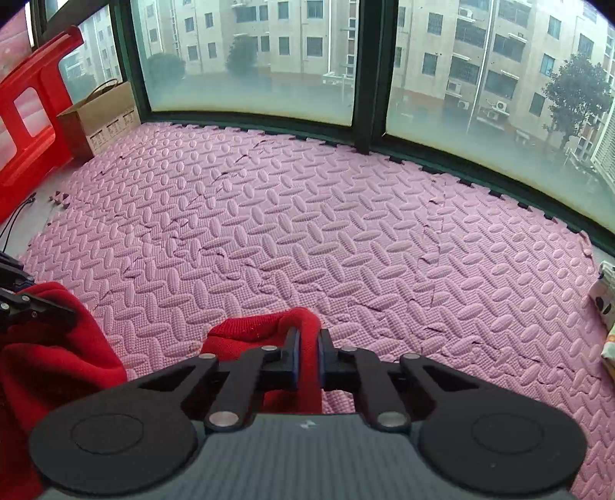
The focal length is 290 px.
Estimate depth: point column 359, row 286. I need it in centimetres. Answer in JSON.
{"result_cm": 26.1}

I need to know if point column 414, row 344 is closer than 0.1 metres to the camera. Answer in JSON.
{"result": false}

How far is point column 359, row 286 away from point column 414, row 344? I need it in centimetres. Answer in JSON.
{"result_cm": 7.4}

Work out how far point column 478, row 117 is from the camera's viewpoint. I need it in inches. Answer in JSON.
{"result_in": 13.7}

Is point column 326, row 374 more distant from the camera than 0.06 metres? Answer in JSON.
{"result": true}

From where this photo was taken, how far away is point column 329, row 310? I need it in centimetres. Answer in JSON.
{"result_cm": 24.5}

